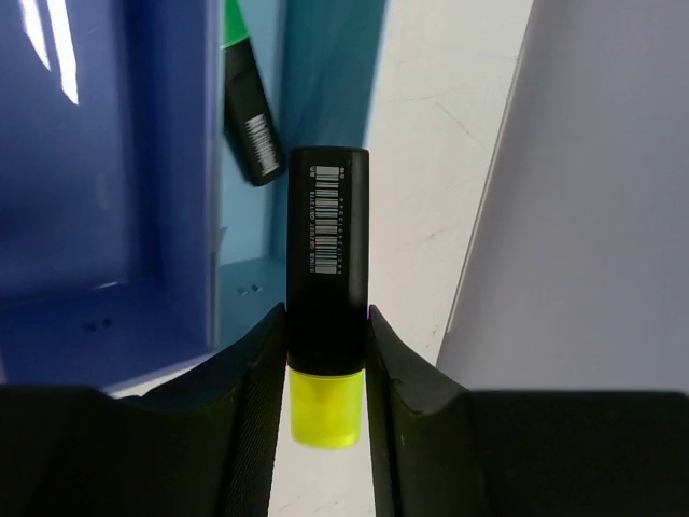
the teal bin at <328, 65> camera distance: 20 centimeters.
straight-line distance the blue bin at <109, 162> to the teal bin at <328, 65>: 11 centimeters.
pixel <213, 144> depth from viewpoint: 15 centimeters.
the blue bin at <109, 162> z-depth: 19 centimeters.
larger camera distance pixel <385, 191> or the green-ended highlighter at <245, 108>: Pixel <385, 191>.
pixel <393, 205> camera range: 34 centimeters.
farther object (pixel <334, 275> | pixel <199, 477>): Pixel <334, 275>.
